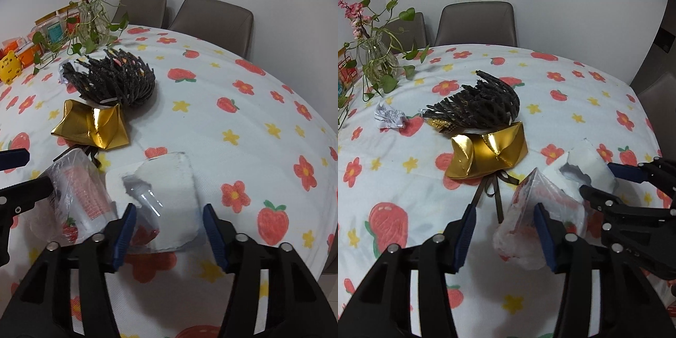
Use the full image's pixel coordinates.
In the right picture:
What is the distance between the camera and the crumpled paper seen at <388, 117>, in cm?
20.0 cm.
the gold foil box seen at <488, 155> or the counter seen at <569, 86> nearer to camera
The gold foil box.
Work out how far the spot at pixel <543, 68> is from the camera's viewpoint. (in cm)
32.0 cm.
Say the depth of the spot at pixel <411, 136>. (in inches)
8.4 in.
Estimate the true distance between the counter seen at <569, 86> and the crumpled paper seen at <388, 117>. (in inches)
14.0 in.
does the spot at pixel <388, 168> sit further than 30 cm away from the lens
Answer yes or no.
No.
